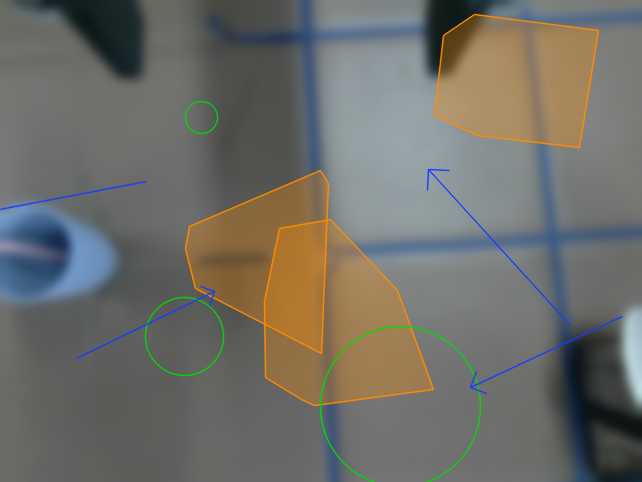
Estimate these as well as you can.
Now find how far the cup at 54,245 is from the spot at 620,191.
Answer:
It comes to 58 cm.
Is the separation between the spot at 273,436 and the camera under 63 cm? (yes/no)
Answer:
Yes
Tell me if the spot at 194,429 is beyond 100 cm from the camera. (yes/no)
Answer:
No
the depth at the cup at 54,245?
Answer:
Roughly 46 cm from the viewpoint.
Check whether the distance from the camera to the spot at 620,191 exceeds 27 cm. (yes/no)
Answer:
Yes
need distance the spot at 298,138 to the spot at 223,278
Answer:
Best guess: 17 cm.
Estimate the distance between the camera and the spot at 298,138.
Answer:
It's about 49 cm away.
